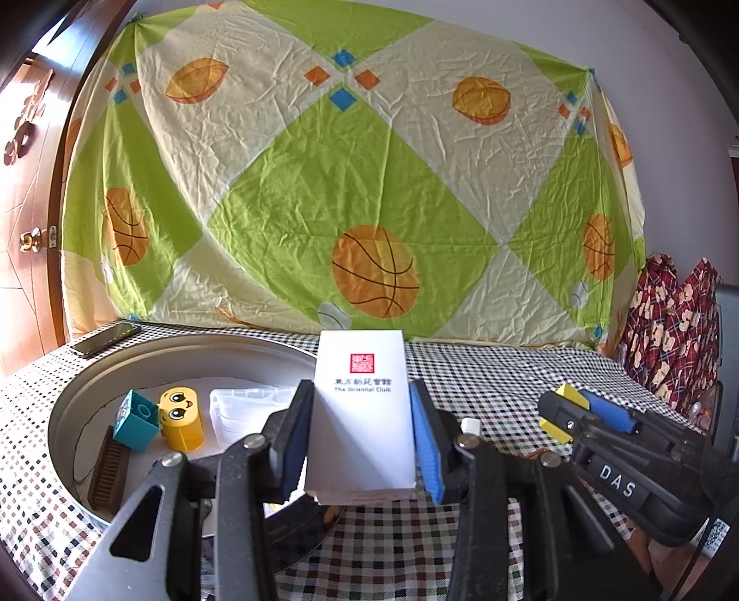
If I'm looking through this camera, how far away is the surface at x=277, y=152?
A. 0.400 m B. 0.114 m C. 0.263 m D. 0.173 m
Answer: A.
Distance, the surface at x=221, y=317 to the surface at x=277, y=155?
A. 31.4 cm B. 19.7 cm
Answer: A.
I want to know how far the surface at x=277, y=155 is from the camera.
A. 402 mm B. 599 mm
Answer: A.
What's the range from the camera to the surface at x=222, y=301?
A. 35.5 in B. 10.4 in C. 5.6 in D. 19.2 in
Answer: D.
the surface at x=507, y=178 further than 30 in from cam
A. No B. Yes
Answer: A.
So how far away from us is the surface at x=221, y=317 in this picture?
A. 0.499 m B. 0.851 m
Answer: A.
